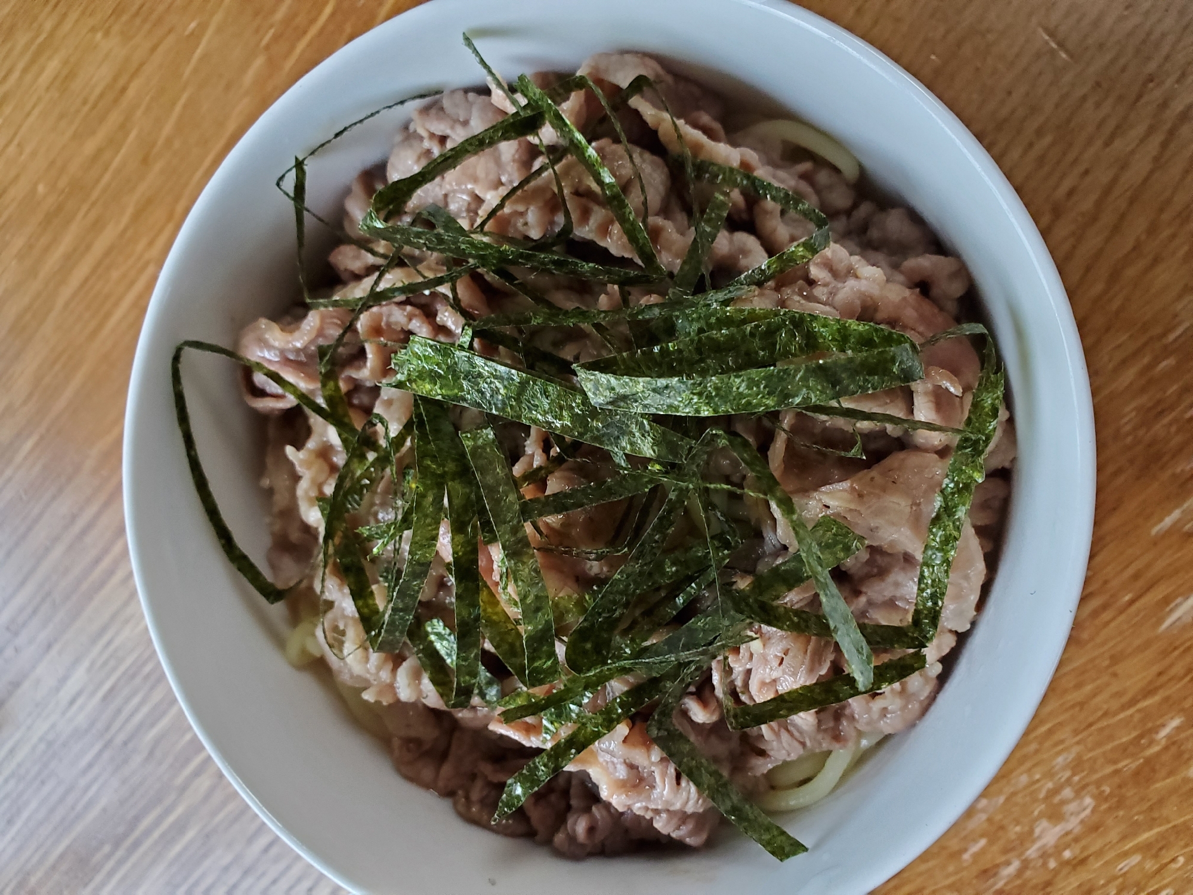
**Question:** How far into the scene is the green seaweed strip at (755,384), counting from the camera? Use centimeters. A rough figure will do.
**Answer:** 22 cm

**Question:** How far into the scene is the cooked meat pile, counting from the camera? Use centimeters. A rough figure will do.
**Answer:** 24 cm

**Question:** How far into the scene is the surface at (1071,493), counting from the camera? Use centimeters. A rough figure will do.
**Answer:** 22 cm

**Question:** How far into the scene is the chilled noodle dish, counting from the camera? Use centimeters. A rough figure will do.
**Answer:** 24 cm

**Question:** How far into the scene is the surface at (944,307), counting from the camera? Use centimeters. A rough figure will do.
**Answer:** 24 cm

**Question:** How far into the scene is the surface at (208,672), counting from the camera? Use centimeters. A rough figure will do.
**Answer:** 26 cm

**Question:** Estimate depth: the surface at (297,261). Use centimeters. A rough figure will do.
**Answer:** 27 cm

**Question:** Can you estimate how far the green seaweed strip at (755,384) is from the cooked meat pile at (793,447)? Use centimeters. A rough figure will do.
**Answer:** 3 cm

